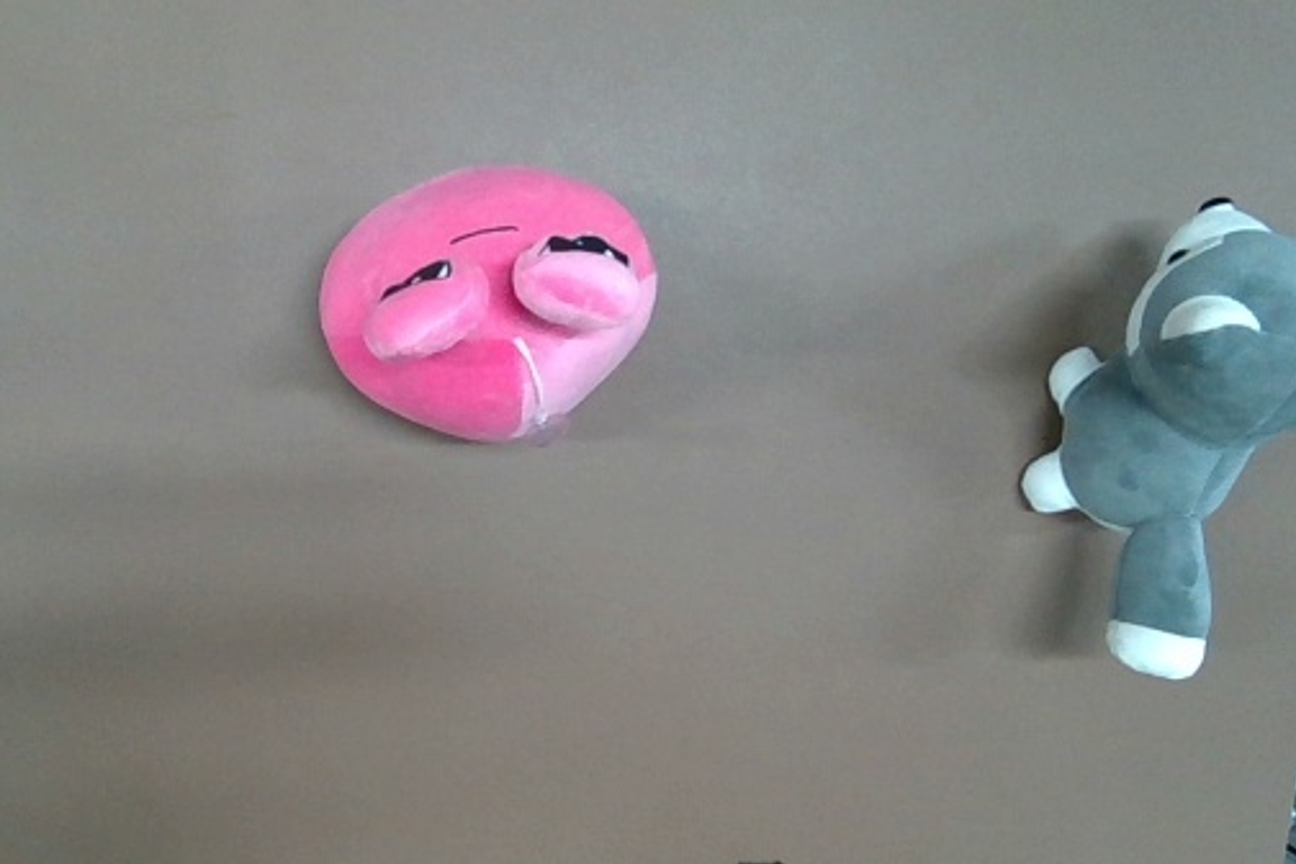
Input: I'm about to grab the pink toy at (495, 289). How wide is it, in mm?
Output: ~164 mm
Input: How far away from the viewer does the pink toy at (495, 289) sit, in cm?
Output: ~47.1 cm
